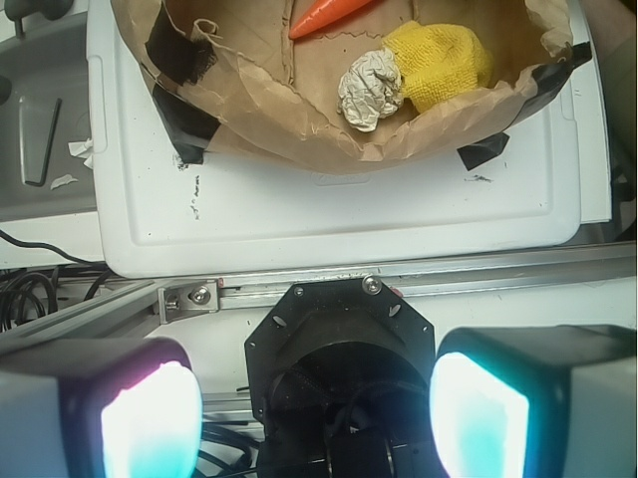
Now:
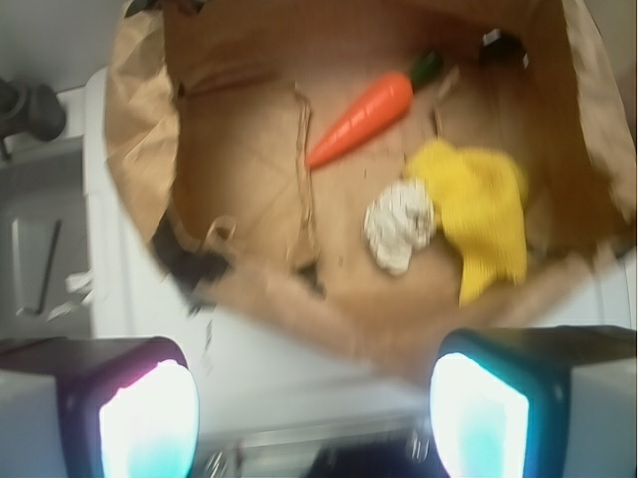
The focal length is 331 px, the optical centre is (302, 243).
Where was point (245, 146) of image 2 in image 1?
[235, 20]
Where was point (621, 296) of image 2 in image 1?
[567, 173]
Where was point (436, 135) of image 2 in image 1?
[413, 19]
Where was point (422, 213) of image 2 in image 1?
[389, 77]
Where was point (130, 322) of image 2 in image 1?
[127, 172]
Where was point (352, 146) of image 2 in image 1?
[334, 21]
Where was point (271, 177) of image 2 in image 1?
[258, 49]
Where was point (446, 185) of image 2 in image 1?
[413, 54]
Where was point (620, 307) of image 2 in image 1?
[565, 183]
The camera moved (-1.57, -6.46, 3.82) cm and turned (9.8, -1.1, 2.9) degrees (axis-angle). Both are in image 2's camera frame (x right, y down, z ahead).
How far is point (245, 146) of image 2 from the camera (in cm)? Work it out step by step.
Same point in image 1: (235, 20)
Lens distortion: too large to triangulate
Depth by eye ~ 27.9 cm
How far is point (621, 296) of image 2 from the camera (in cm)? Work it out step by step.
Same point in image 1: (567, 173)
Lens distortion: too large to triangulate
Depth by eye ~ 22.2 cm
